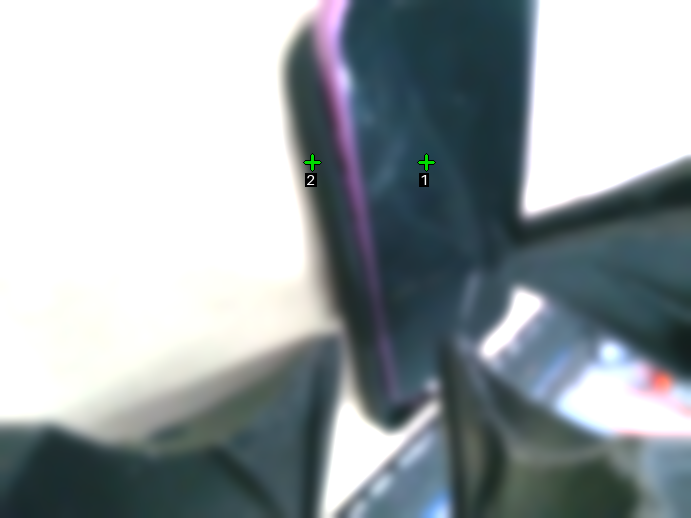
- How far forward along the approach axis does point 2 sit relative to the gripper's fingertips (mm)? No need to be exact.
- Around 17 mm
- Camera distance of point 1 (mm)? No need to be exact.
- Around 133 mm
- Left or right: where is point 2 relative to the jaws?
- Left
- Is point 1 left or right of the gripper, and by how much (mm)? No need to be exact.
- Right by 11 mm
